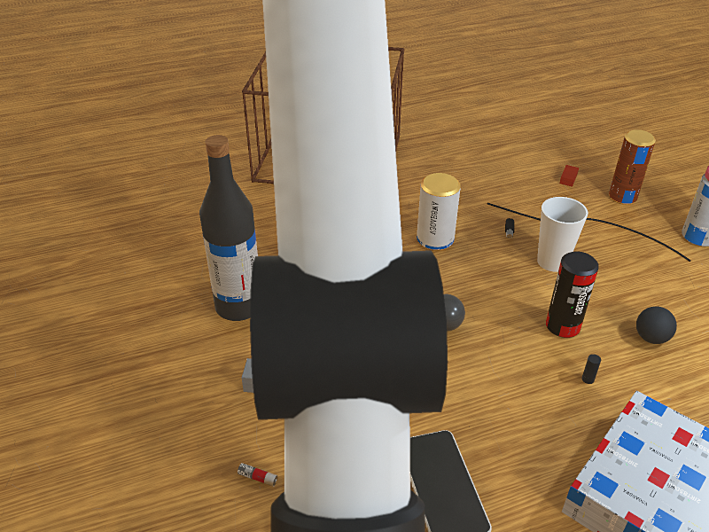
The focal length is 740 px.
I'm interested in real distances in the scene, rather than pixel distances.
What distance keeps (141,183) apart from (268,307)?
4.009 feet

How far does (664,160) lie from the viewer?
59.09 inches

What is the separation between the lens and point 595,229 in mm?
1329

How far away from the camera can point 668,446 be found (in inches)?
35.76

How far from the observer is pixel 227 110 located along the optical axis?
1650mm

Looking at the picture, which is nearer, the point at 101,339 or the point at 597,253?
the point at 101,339

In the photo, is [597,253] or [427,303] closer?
[427,303]

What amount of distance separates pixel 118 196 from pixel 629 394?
3.159 ft

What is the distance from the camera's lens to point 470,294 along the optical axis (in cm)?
119.7

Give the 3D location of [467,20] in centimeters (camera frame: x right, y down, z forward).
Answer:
(31.2, -67.6, 203.2)

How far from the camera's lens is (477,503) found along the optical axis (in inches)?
35.54

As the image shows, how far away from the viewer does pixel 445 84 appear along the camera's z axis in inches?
68.79

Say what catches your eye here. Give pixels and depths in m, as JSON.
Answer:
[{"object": "can", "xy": [631, 167], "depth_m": 1.330}, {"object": "cylinder", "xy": [591, 369], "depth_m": 1.037}]

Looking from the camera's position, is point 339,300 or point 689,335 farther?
point 689,335

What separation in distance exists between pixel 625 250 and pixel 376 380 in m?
1.101

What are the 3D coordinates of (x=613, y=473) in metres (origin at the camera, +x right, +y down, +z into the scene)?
(0.309, 0.248, 0.878)

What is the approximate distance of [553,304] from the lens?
1101 millimetres

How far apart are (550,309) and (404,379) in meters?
0.871
